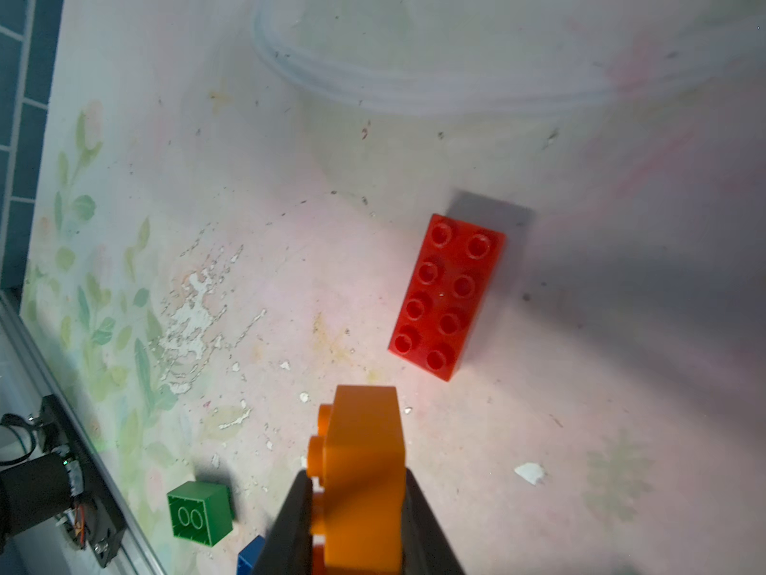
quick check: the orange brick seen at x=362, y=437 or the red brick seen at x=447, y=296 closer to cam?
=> The orange brick is the nearer one.
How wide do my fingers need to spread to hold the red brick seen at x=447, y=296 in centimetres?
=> Somewhere near 3.2 cm.
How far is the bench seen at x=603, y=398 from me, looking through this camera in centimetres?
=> The camera is 13.2 cm from the bench.
